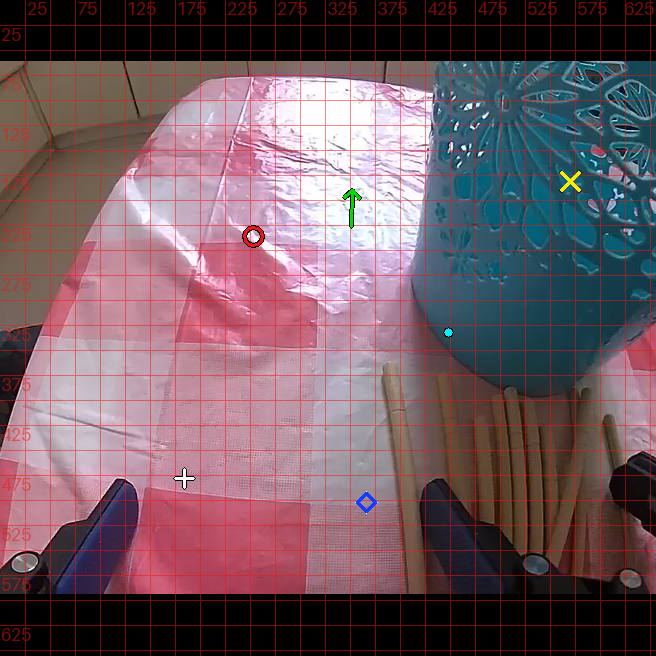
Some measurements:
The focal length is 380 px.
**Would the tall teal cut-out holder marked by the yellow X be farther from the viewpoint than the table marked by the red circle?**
no

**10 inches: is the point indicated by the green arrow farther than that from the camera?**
no

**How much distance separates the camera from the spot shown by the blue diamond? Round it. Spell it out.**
four inches

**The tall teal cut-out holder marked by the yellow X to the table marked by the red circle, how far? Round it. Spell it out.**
five inches

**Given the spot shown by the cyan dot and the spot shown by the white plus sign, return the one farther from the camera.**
the spot shown by the cyan dot

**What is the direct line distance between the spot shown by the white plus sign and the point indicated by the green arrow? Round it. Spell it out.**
six inches

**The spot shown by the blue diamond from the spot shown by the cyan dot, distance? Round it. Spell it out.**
three inches

